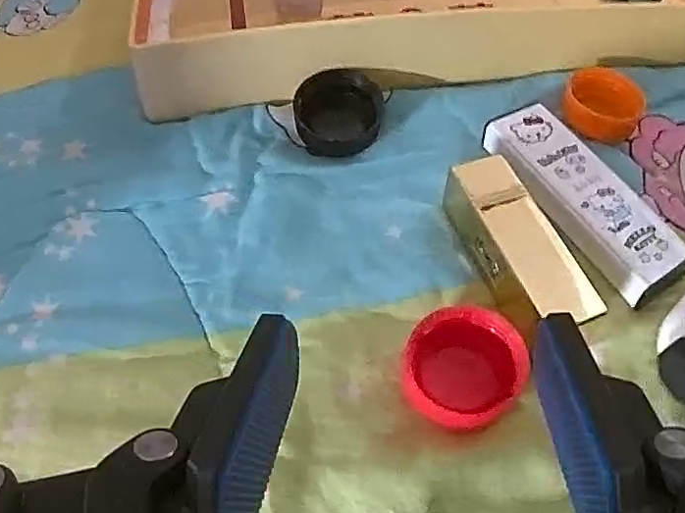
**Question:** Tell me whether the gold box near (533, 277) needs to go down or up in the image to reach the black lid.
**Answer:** up

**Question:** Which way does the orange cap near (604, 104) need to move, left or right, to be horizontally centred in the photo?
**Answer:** left

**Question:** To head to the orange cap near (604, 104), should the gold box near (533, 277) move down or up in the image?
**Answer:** up

